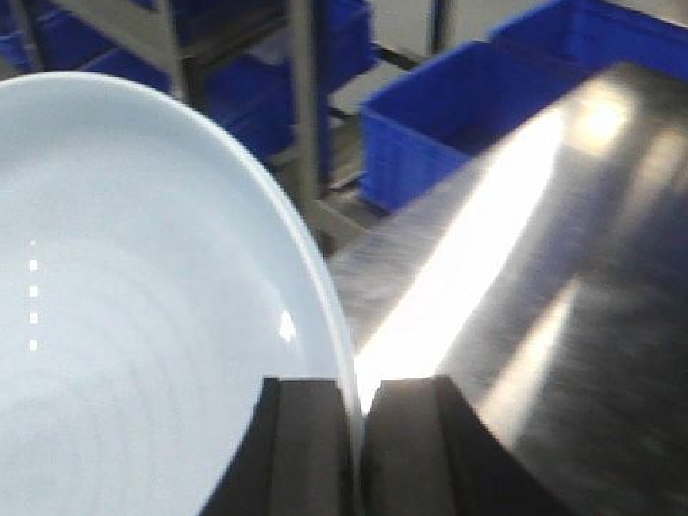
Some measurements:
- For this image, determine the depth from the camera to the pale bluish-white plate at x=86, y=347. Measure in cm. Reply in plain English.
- Somewhere near 17.4 cm.
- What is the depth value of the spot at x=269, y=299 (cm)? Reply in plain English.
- It's roughly 15.7 cm from the lens.
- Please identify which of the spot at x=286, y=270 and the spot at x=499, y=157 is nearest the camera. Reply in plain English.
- That's the spot at x=286, y=270.
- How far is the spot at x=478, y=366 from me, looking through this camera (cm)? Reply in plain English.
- It's roughly 39.6 cm from the lens.
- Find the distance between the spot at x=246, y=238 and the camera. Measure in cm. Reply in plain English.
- Roughly 15.8 cm.
